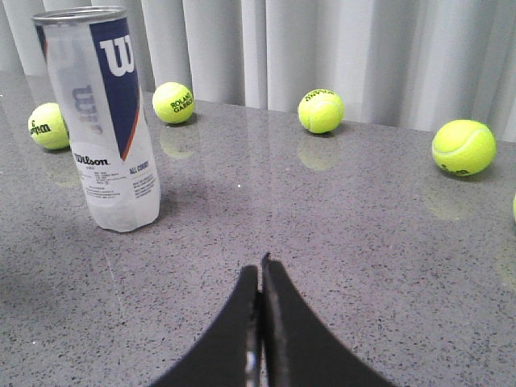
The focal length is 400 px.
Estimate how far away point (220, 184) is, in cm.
49.7
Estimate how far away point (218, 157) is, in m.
0.561
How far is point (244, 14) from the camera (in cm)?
66.1
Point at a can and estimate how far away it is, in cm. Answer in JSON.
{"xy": [85, 40], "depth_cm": 30.1}
